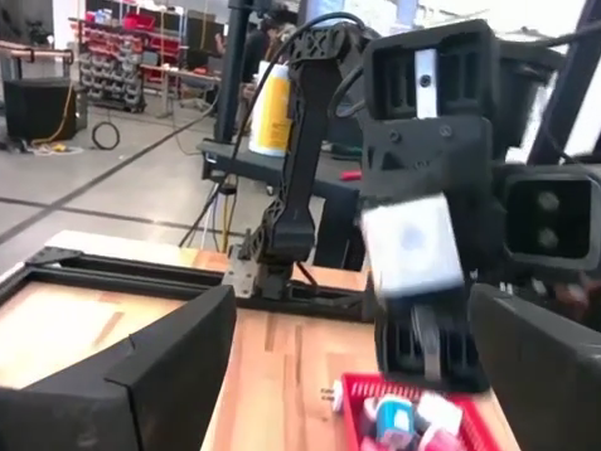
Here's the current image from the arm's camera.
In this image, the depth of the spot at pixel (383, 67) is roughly 0.197 m.
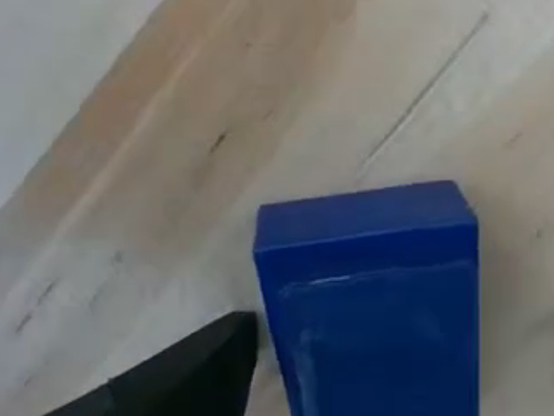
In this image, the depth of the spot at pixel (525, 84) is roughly 0.088 m.
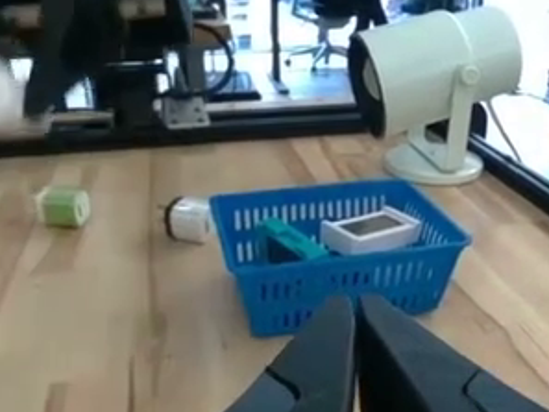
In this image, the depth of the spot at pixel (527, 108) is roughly 3.733 m.
